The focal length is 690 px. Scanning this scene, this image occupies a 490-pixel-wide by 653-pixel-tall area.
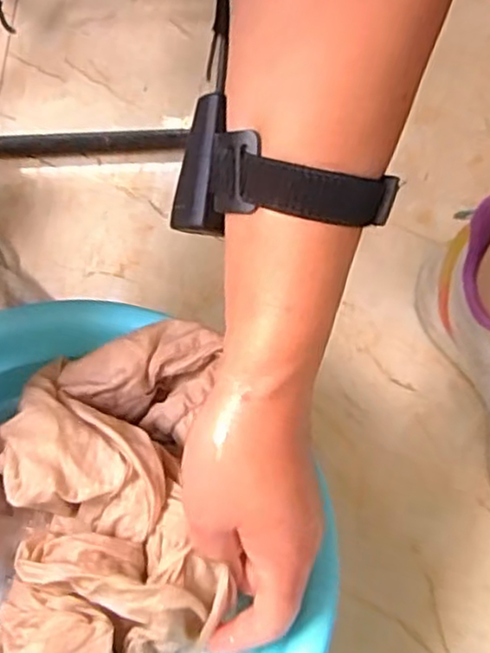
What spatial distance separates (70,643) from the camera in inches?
13.91

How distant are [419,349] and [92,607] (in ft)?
1.089

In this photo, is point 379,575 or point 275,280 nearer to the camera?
point 275,280

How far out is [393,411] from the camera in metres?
0.551

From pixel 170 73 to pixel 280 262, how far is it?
493 millimetres

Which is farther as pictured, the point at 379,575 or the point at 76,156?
the point at 76,156

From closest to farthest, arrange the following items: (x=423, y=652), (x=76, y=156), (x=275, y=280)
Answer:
1. (x=275, y=280)
2. (x=423, y=652)
3. (x=76, y=156)

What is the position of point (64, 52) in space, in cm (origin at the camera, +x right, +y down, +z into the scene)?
(-20.1, -30.4, 73.9)

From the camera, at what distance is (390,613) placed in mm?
482

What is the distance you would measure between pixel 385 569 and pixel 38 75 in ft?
1.913

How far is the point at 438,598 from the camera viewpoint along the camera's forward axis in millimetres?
487

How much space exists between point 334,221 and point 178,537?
17.5 centimetres

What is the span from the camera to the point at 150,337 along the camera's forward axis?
418mm

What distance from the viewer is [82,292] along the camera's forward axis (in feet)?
1.914

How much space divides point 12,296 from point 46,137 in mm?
184

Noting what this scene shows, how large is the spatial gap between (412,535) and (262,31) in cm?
36.4

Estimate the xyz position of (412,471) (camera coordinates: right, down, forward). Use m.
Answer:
(0.118, 0.105, 0.527)

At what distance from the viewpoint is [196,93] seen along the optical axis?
0.708m

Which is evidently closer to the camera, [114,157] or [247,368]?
[247,368]

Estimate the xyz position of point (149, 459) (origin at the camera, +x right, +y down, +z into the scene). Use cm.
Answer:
(-5.2, 7.1, 36.4)

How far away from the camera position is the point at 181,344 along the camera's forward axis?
0.415 meters

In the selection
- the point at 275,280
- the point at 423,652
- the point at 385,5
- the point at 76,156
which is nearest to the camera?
the point at 385,5

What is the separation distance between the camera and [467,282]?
0.513m
